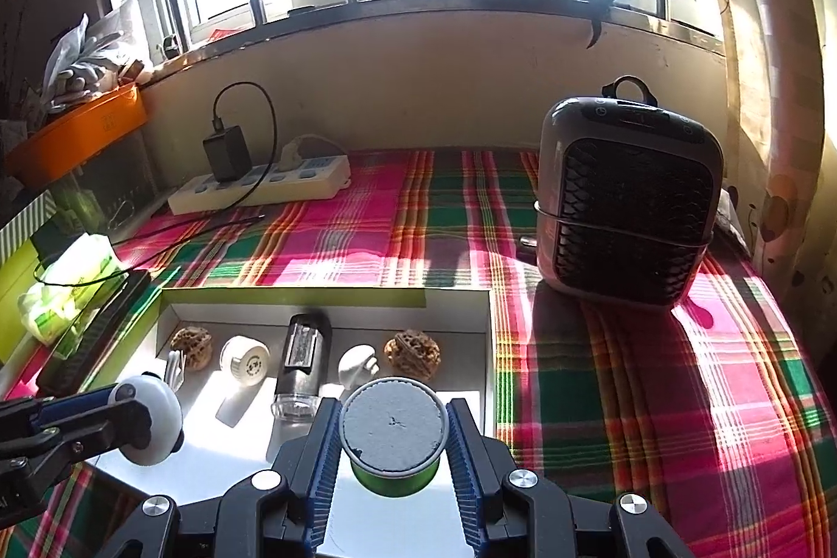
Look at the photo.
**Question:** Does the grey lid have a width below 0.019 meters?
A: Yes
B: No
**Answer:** B

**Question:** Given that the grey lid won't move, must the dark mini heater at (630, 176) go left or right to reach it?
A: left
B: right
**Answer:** A

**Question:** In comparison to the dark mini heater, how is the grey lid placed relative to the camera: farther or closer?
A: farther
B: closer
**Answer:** B

